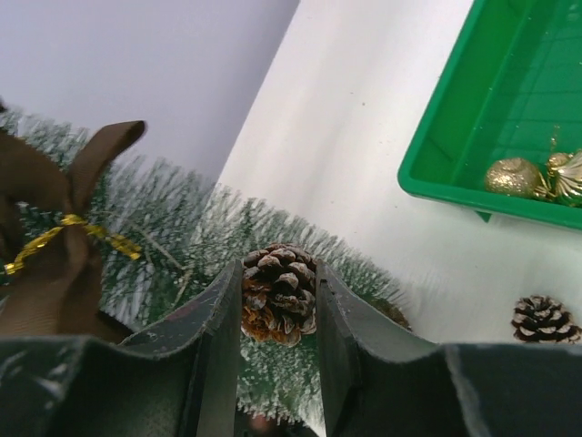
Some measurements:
- Between the brown ribbon bow at (55, 237) and the spot at (149, 246), how far is it in centimeters?
- About 5.8 centimeters apart.
- Between the pinecone at (280, 297) and the spot at (472, 300), how much farther out is the latter in centimeters?
- Estimated 14.1 centimeters.
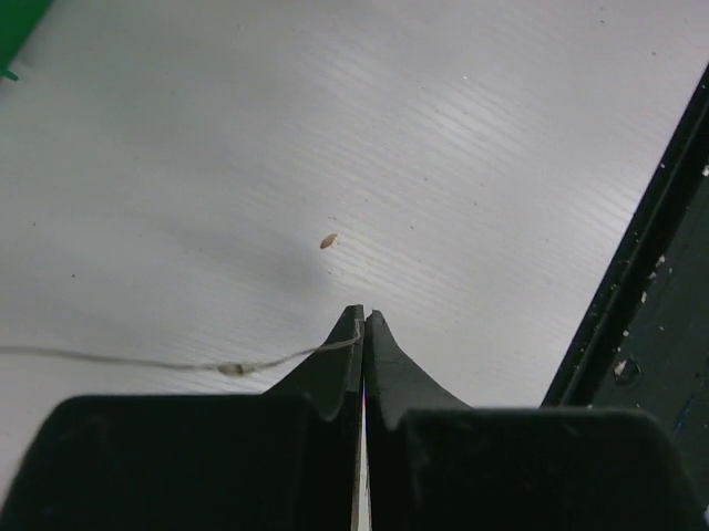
- Between the spot at (348, 257) and the spot at (19, 121), how far is it in centimeters?
- About 14.4 centimeters apart.
- Between the spot at (216, 144) and the spot at (690, 193), how much farther out is the latter in centimeters?
- Estimated 5.4 centimeters.
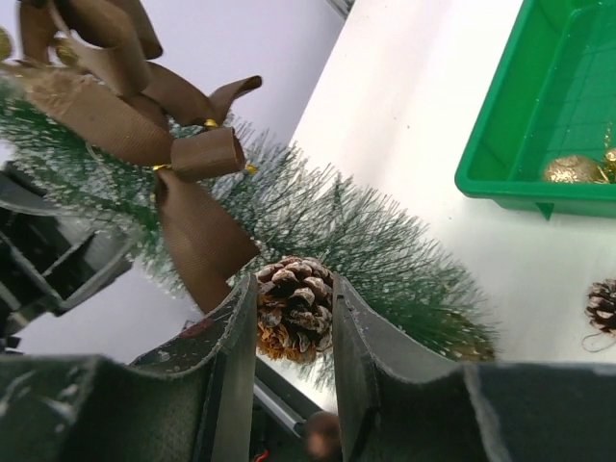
- Between the spot at (459, 140) and the spot at (566, 71), how far is it in centimeters?
- About 11.1 centimeters apart.
- Between the spot at (209, 144) and the spot at (332, 128), how much farther out is the latter in centimeters?
- Estimated 47.5 centimeters.
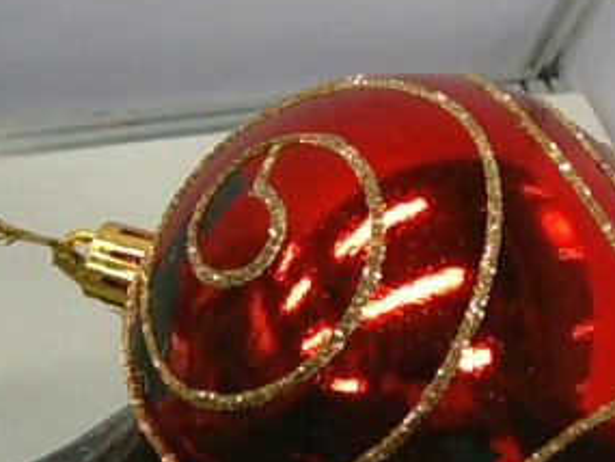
- Between the bauble at (406, 357) and the spot at (121, 182), how far is it in centimeters?
- About 62.1 centimeters apart.
- Between the bauble at (406, 357) and the spot at (139, 143), how much farther out is the latter in centimeters?
- Estimated 62.4 centimeters.
